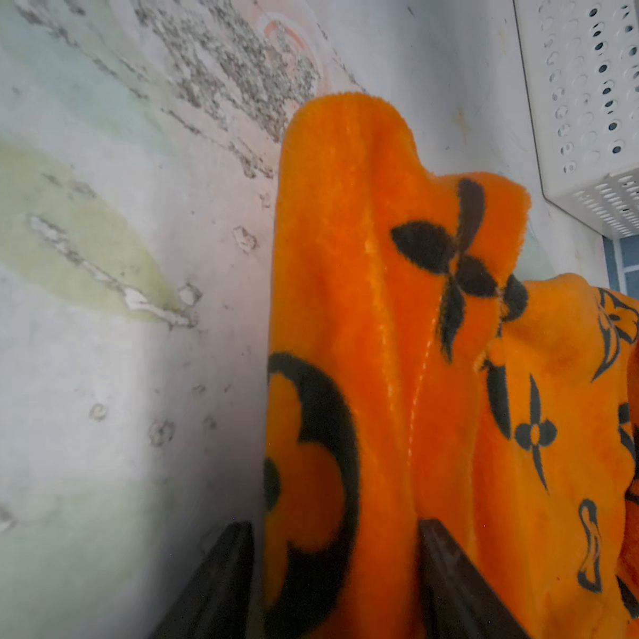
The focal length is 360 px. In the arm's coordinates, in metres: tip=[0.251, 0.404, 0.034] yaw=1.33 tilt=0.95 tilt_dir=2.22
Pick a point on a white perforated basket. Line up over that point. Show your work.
White perforated basket: at (612, 140)
Going straight down, the gripper lands at: (324, 534)
Gap right in the picture ≈ 0.273 m
Gap up in the picture ≈ 0.232 m
Picture right, in the arm's axes = (cos(yaw), sin(yaw)) = (cos(1.33), sin(1.33)) = (0.238, 0.971)
Picture up, in the arm's axes = (-sin(yaw), cos(yaw)) = (-0.971, 0.238)
Move = gap right * picture right + gap up * picture up = 0.273 * (0.238, 0.971) + 0.232 * (-0.971, 0.238) = (-0.160, 0.320) m
Target = tip + move = (0.251, 0.404) + (-0.160, 0.320) = (0.091, 0.724) m
Distance to move = sqrt((-0.160)^2 + 0.320^2) = 0.358 m
Lined up before moving (within 0.02 m)? 0.358 >= 0.02, so no
